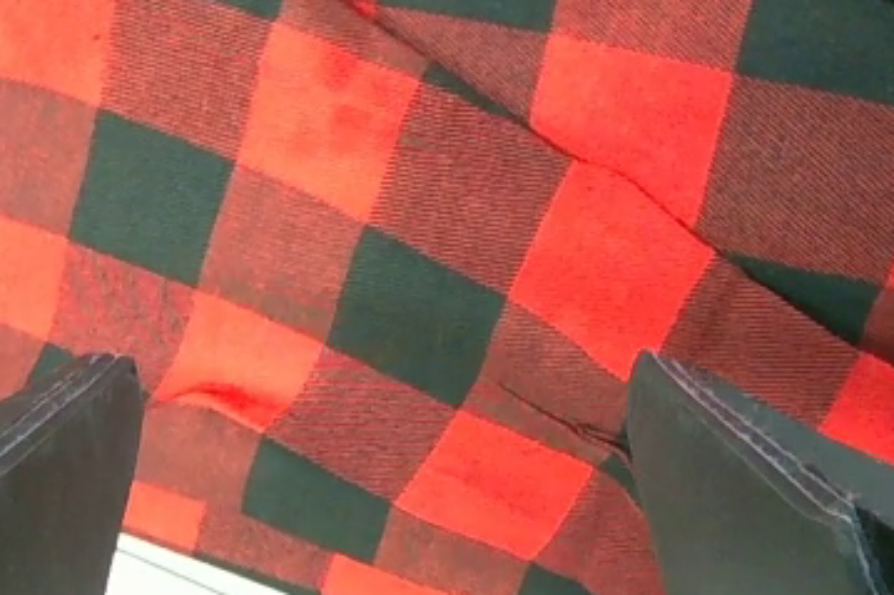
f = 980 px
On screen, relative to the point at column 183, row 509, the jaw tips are higher.
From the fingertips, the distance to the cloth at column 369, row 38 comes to 4 inches.
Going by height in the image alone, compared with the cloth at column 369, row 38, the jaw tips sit lower.
